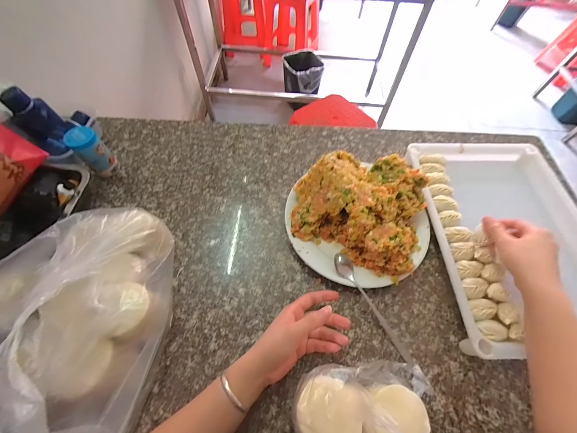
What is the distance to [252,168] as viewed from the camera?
1.748 ft

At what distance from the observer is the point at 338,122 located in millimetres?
1030

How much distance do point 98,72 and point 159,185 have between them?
1.937 ft

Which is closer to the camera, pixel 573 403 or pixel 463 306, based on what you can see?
pixel 573 403

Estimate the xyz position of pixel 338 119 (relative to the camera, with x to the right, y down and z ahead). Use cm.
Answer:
(20.5, -39.4, 102.8)

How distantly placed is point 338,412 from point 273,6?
7.337 feet

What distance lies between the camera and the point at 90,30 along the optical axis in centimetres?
78.7

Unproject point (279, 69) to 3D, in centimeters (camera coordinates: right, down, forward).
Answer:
(-6.9, -116.9, 201.8)

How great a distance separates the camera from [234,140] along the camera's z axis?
1.870 feet

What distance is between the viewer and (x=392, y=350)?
14.43 inches

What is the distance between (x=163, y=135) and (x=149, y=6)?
2.942ft

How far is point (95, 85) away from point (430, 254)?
40.11 inches

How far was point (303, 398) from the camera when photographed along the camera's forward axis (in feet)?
0.930

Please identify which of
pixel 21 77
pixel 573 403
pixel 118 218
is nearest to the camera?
pixel 573 403

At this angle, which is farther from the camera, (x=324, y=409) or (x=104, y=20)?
(x=104, y=20)

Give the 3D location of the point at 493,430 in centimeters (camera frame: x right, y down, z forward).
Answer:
(26.4, 27.5, 32.3)

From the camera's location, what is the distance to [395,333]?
37.7cm

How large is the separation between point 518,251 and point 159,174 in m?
0.612

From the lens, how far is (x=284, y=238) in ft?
1.496

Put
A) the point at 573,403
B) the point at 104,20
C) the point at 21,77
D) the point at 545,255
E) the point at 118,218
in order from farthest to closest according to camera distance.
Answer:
the point at 104,20 > the point at 21,77 > the point at 118,218 > the point at 545,255 > the point at 573,403

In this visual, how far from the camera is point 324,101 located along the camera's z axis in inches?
41.46

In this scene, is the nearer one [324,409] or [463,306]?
[324,409]

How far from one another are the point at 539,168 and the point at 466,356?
0.389 m
